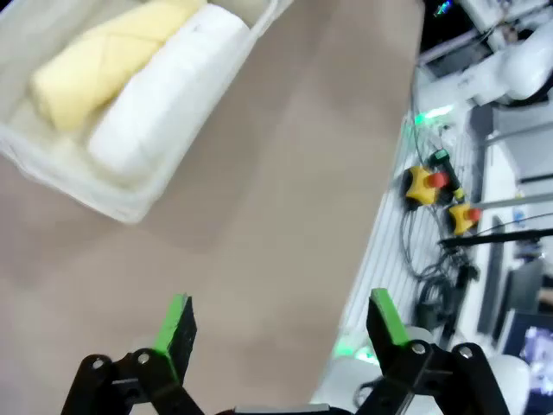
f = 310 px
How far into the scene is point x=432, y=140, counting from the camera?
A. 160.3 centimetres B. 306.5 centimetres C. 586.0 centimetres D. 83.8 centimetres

D. 83.8 centimetres

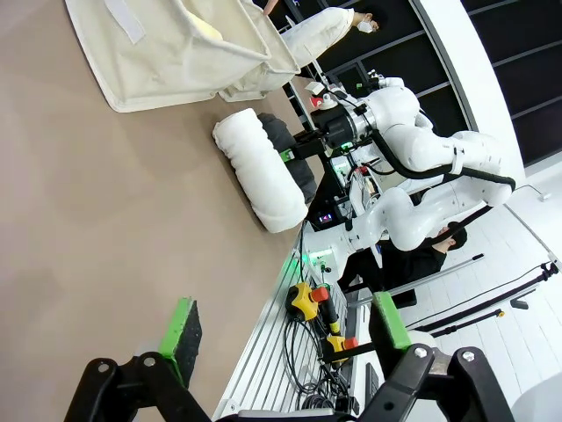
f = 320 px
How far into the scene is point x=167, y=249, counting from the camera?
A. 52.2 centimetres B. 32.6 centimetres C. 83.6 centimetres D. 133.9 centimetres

B. 32.6 centimetres

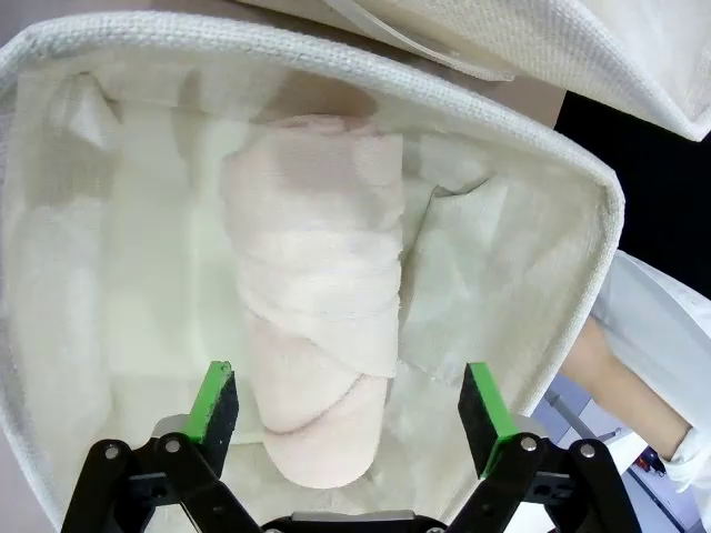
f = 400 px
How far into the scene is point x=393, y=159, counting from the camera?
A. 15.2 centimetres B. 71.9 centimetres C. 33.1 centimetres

A. 15.2 centimetres

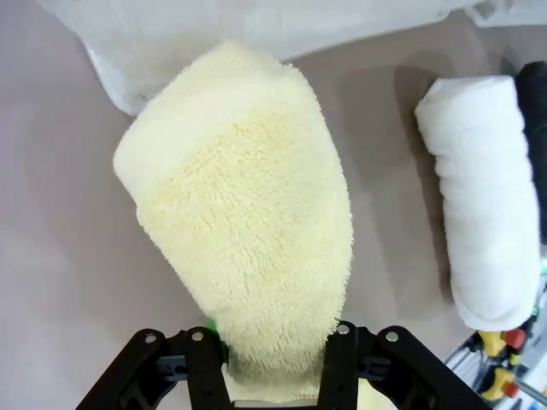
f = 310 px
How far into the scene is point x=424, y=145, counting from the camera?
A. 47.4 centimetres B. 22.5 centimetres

B. 22.5 centimetres

